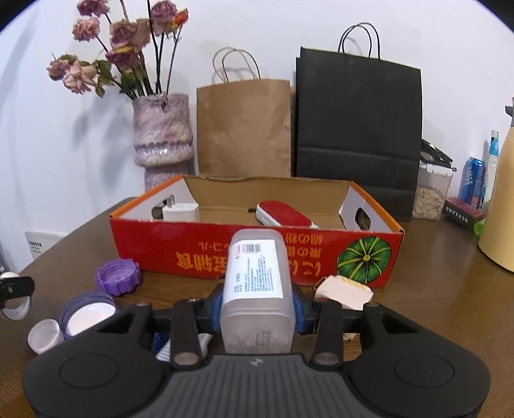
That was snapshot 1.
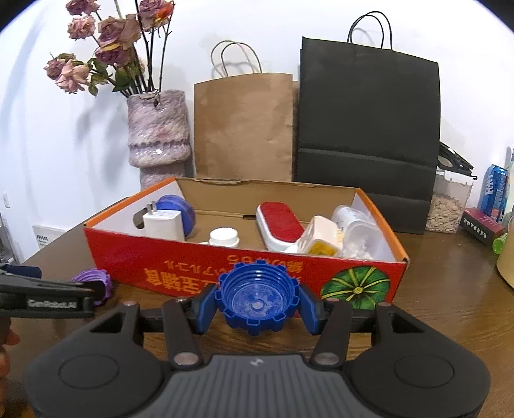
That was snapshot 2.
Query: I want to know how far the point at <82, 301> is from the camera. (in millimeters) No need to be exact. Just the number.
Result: 137
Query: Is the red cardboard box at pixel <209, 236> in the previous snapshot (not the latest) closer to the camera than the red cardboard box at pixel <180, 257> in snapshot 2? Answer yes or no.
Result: no
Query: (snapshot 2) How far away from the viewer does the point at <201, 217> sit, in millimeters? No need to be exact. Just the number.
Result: 421
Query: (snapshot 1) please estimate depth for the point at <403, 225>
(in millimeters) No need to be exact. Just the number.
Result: 406
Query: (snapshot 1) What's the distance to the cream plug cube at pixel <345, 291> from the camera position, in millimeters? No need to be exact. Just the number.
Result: 179
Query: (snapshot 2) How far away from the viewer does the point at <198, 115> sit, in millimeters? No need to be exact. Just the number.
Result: 436
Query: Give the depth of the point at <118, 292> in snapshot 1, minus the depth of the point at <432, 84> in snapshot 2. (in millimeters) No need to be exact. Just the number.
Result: -48
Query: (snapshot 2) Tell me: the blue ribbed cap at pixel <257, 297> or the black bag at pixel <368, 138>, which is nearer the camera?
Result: blue ribbed cap
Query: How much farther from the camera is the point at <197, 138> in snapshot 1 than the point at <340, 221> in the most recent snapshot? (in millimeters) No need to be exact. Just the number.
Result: 236
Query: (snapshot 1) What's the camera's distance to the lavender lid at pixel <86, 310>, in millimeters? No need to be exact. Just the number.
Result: 190
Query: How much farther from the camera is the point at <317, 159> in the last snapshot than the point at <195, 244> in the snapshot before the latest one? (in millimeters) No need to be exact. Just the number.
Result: 127
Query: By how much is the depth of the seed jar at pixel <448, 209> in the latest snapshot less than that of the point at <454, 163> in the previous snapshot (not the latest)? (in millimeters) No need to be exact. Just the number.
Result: 120
